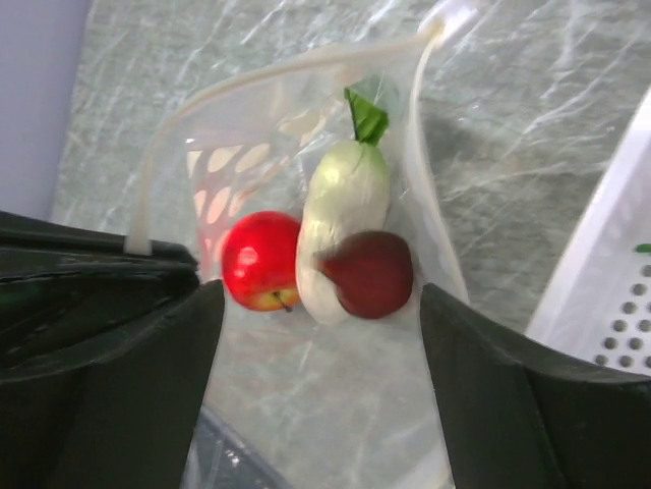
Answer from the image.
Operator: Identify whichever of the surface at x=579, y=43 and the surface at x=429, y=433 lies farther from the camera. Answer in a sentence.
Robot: The surface at x=429, y=433, it's more distant.
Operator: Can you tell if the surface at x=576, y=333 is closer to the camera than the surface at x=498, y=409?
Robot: no
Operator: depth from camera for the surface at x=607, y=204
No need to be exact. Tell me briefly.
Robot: Close to 169 mm.
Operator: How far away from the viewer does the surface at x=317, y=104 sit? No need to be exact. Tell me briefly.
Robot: 347 mm from the camera.
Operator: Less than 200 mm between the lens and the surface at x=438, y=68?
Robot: no
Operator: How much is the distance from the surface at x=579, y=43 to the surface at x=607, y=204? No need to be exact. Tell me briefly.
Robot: Best guess: 136 mm.
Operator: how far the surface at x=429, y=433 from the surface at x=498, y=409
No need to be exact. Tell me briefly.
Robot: About 257 mm, straight-line.
